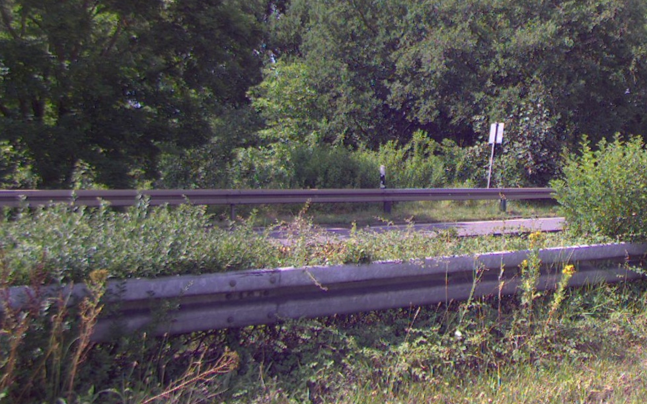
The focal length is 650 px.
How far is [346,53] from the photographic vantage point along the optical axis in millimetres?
27459

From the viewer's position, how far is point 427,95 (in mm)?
24061

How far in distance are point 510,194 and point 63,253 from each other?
705 inches

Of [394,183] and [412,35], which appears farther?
[412,35]

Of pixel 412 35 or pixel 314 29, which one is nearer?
pixel 412 35

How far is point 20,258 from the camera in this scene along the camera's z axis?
321cm

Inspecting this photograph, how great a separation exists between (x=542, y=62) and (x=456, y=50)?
3124 mm

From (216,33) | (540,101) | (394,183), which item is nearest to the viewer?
(216,33)

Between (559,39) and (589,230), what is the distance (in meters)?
18.4

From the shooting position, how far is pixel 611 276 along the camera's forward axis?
4990 mm

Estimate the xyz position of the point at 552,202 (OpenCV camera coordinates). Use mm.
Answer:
(2028, 6, 5550)

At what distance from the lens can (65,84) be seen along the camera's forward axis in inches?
622

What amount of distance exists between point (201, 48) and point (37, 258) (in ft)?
43.4

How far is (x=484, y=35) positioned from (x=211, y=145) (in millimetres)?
18415

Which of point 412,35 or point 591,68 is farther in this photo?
point 412,35

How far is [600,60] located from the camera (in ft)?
72.2

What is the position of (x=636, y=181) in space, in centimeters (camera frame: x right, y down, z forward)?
(246, -15, 481)

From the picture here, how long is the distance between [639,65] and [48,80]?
19222 millimetres

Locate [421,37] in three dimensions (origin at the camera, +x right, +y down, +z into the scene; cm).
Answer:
(359, -579, 2330)

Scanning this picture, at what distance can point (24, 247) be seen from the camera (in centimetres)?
335

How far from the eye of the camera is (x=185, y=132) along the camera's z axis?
58.3ft

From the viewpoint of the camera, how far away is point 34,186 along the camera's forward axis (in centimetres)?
1592

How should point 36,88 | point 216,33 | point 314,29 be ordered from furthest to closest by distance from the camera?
1. point 314,29
2. point 36,88
3. point 216,33
